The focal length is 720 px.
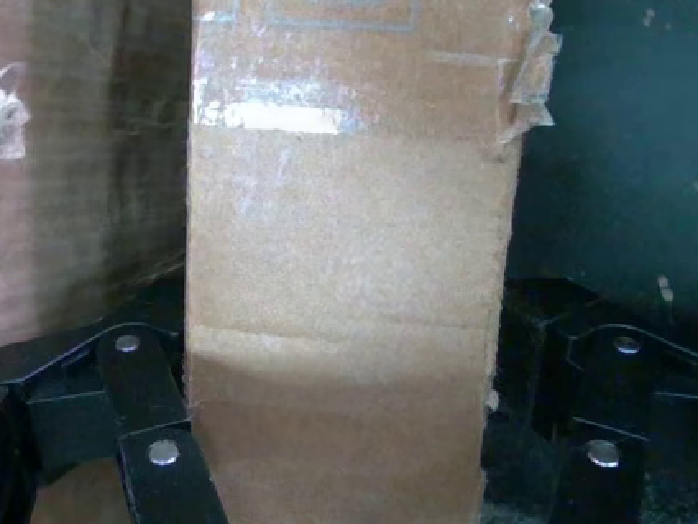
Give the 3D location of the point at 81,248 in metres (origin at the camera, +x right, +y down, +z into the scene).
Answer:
(-0.052, -0.003, 0.134)

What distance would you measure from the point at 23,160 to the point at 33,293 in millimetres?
25

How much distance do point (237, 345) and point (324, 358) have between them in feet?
0.05

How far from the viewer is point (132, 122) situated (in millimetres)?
144

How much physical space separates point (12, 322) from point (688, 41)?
0.785 feet

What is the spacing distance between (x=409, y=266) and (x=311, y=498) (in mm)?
44

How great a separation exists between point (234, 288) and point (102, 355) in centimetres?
2.4

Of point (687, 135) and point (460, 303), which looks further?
point (687, 135)

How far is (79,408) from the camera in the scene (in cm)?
10.9

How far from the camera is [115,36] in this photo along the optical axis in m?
0.13

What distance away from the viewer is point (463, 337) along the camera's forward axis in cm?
11.7

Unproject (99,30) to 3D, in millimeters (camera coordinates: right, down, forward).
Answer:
(-46, -43, 127)

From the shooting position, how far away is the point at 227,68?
0.11 metres

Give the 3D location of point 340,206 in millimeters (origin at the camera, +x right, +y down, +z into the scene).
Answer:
(-2, -9, 113)

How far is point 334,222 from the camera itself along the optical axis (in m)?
0.11

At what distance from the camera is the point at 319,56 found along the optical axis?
0.11 metres

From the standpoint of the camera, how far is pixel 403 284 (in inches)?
4.53

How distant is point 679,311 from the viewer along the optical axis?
275mm

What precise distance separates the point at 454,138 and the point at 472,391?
0.135ft

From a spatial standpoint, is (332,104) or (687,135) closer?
(332,104)
